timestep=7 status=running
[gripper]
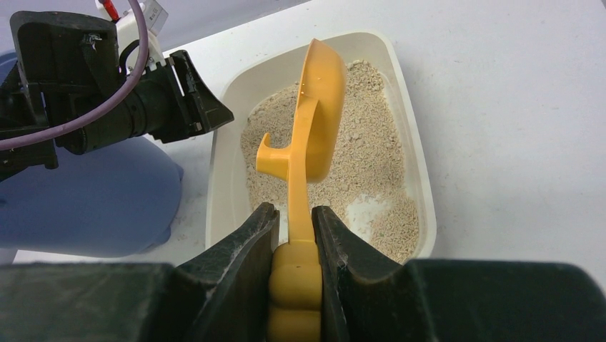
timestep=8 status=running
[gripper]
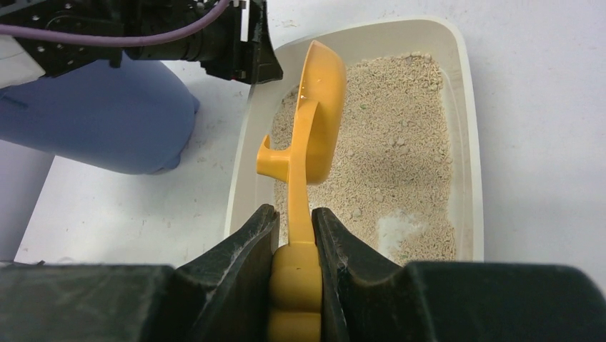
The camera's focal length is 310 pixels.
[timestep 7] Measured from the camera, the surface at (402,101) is 37 cm away.
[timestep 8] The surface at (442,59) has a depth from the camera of 39 cm.
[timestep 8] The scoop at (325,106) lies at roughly 19 cm from the camera.
